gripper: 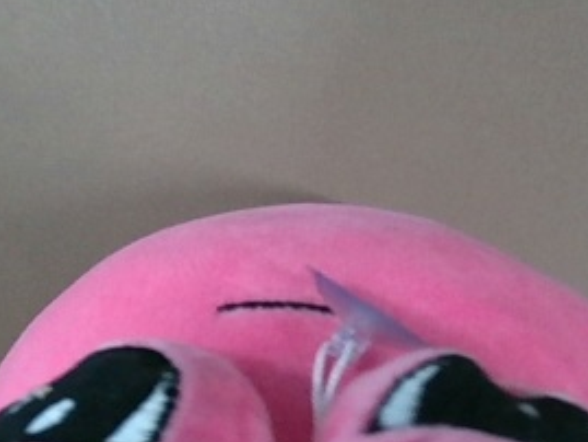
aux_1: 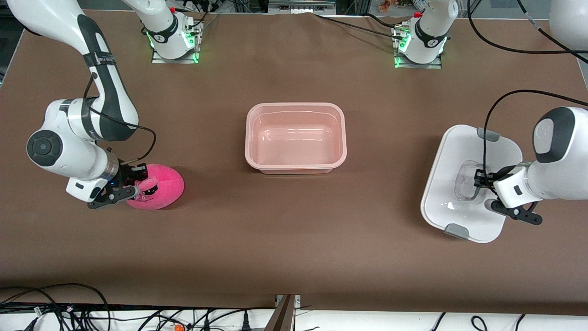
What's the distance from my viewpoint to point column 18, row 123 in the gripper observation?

0.288 m

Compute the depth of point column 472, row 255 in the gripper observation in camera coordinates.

0.233 m

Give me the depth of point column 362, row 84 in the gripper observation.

0.275 m

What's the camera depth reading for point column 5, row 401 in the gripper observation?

0.225 m

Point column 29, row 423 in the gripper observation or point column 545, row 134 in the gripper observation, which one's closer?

point column 29, row 423 in the gripper observation

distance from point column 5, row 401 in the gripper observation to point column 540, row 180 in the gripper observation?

0.174 m

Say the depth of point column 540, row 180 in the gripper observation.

0.272 m

